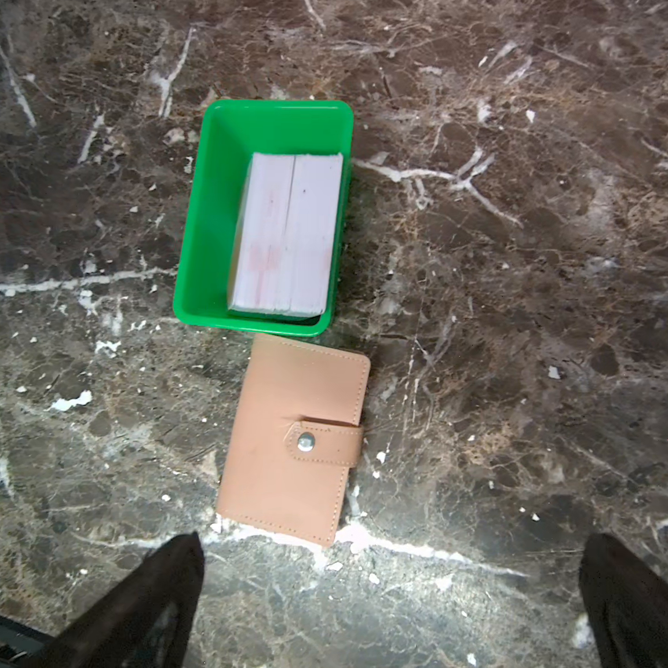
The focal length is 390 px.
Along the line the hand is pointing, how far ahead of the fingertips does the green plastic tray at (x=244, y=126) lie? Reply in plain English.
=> To be level with the green plastic tray, the gripper must still advance 21.0 cm.
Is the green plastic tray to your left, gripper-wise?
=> Yes
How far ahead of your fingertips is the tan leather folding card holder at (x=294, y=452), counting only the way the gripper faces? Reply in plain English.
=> For the fingertips to be even with the tan leather folding card holder, the arm must advance 11.0 cm.
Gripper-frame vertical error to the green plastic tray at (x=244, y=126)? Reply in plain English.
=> In the tool frame, the vertical correction needed to align with the green plastic tray at (x=244, y=126) is 8.6 cm up.
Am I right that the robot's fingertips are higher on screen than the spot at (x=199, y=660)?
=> Yes.
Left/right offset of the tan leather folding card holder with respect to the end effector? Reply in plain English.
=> Relative to the jaws, the side-to-side position of the tan leather folding card holder is 5.5 cm to the left.
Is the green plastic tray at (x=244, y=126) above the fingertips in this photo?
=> Yes.
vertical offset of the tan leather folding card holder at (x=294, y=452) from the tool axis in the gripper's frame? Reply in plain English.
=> The up/down move of the end effector in its own frame that lines it up with the tan leather folding card holder at (x=294, y=452) is 7.2 cm down.
